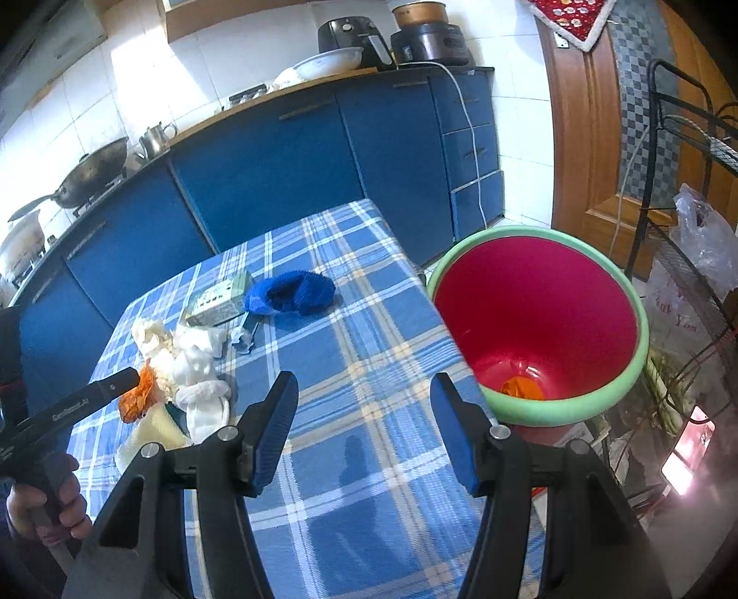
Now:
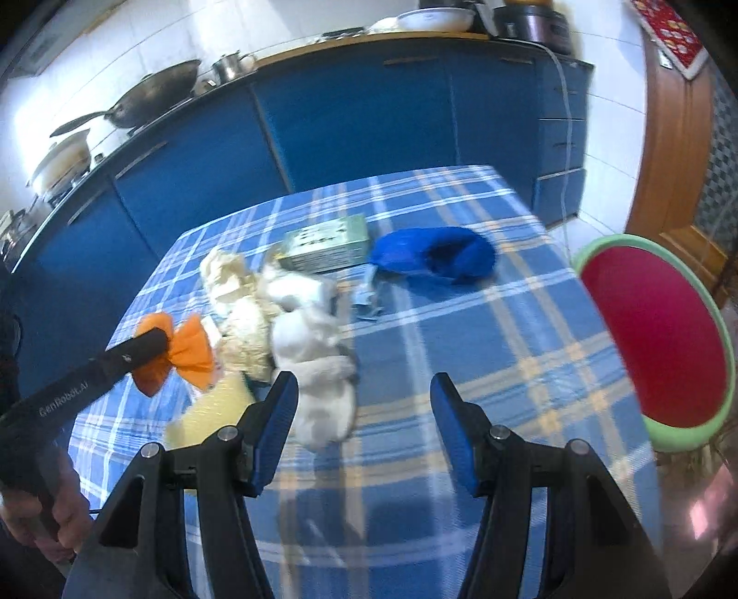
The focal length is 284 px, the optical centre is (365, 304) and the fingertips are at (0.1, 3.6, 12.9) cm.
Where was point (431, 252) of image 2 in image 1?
[273, 295]
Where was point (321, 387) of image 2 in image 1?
[205, 403]
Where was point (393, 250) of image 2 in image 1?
[253, 299]
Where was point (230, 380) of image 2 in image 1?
[158, 408]
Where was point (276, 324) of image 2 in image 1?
[174, 364]
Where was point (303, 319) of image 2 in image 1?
[185, 357]
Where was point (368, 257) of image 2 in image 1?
[245, 306]
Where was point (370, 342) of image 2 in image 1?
[245, 370]
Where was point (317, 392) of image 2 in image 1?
[202, 407]
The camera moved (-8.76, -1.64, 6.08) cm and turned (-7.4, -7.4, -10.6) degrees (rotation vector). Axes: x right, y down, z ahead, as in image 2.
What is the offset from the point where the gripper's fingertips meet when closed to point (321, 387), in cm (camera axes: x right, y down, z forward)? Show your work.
Match in image 1: (205, 403)
Lens distortion: too large to triangulate
Depth ~ 15.2 cm
Right of the camera ~ -2.5 cm
Down from the camera ~ 4.6 cm
Offset = (right, down, depth) - fingertips = (-2.5, 4.6, 15.2) - (0.1, 3.6, 12.9) = (-2.6, 1.0, 2.3) cm
Between the fingers? no
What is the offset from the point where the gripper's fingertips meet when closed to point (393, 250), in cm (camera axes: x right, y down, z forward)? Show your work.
Match in image 1: (253, 299)
Lens distortion: too large to triangulate
Depth ~ 20.2 cm
Right of the camera = (x - centre x) * depth / focal length = (393 - 365) * 20.2 / 284 = 2.0 cm
Down from the camera = (y - centre y) * depth / focal length = (250 - 304) * 20.2 / 284 = -3.8 cm
Offset = (right, down, depth) - fingertips = (2.0, -3.8, 20.2) - (0.1, 3.6, 12.9) = (1.9, -7.4, 7.3) cm
Between the fingers? no
